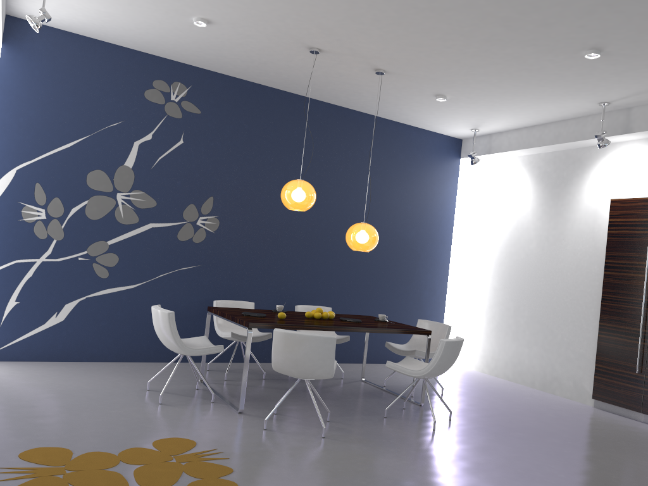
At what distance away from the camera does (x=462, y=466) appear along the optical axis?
409 centimetres

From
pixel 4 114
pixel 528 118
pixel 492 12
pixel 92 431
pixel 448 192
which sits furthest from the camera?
pixel 448 192

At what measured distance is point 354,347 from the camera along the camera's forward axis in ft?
25.8

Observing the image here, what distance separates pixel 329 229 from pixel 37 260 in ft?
11.6

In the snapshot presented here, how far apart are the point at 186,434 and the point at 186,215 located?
310cm

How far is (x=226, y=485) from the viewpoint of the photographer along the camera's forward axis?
3.30 meters

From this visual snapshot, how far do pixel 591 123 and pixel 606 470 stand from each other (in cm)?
419

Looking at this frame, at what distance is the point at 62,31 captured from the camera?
19.4 ft

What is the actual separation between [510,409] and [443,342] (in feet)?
5.79

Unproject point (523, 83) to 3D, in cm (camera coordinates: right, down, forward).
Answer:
(214, -171, 602)

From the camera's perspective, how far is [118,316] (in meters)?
6.28

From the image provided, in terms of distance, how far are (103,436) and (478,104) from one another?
549 centimetres

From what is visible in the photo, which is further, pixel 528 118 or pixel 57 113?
pixel 528 118

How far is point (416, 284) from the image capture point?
8.37 metres

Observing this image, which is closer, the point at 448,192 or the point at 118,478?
the point at 118,478

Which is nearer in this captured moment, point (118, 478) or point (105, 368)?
point (118, 478)

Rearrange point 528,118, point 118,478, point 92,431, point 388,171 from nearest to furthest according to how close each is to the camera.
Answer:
point 118,478, point 92,431, point 528,118, point 388,171

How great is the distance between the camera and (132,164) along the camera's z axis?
6.31 metres

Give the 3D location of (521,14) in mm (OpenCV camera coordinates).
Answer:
(1573, -1819, 4463)

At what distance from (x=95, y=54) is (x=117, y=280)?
8.14 ft

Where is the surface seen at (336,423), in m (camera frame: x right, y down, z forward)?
(0.11, 1.55, 4.83)

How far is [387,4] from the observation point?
4.54 metres

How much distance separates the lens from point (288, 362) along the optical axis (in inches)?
175
